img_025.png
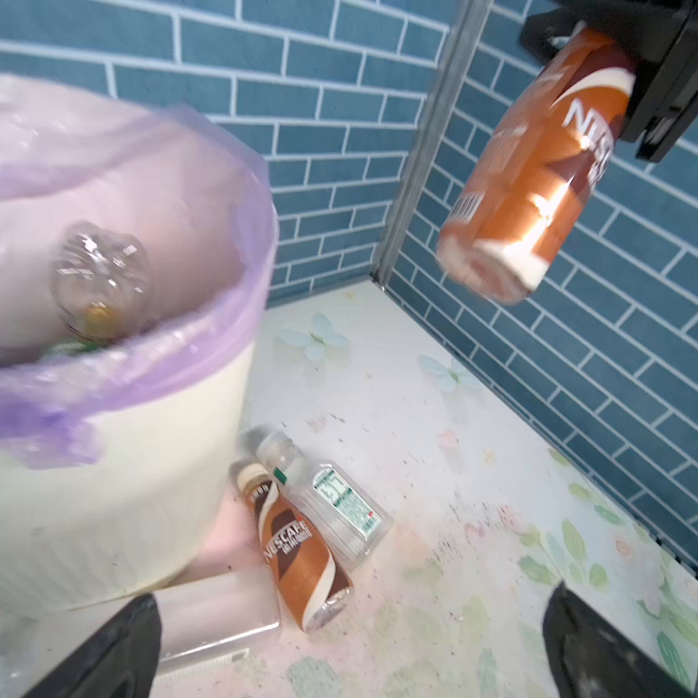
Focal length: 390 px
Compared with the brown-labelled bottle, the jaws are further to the left in the image.
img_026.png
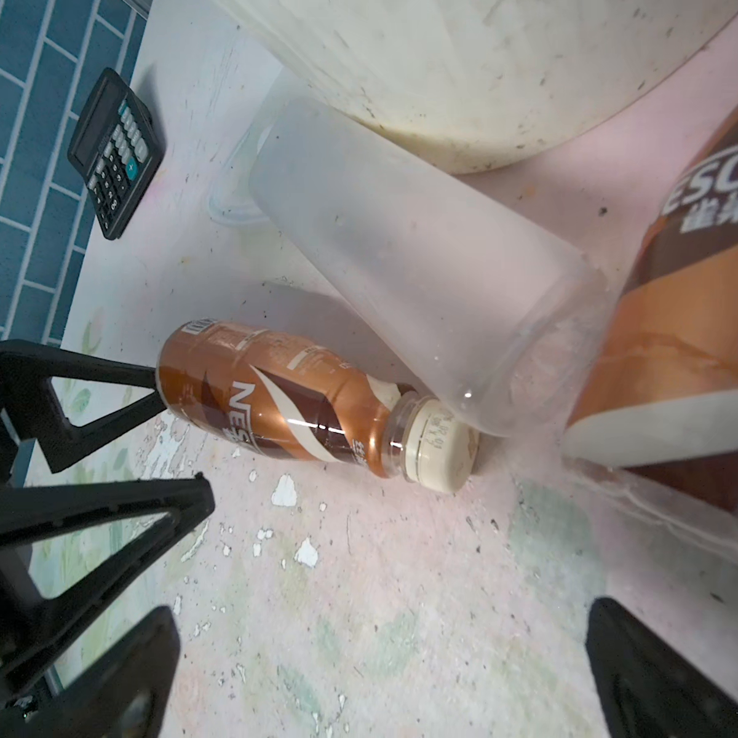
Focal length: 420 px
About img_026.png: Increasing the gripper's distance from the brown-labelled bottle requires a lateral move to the right.
